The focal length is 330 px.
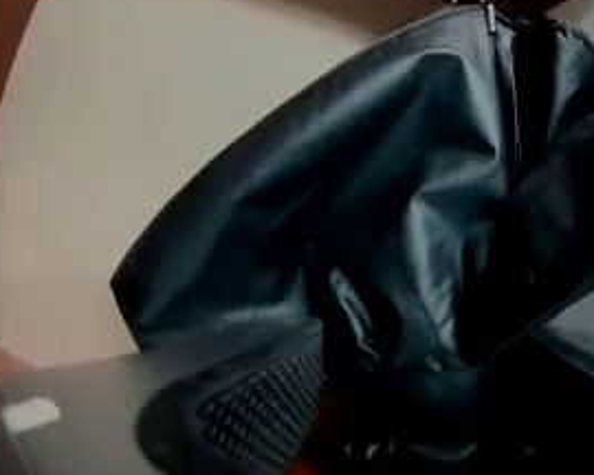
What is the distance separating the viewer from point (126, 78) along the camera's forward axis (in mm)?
175

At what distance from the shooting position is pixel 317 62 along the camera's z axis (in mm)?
166

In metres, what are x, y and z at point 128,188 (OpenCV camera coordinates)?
(-0.091, -0.023, 0.182)

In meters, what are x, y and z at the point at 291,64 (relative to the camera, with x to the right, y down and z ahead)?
(-0.007, -0.091, 0.168)

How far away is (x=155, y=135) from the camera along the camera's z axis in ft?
0.58

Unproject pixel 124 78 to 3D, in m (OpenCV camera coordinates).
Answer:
(-0.101, -0.081, 0.176)

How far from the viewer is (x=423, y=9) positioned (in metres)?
0.16

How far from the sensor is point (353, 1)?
6.31 inches

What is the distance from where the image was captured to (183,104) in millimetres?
175

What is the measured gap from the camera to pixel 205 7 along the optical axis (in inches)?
6.60

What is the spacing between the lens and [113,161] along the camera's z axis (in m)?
0.18

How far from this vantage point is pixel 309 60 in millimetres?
167
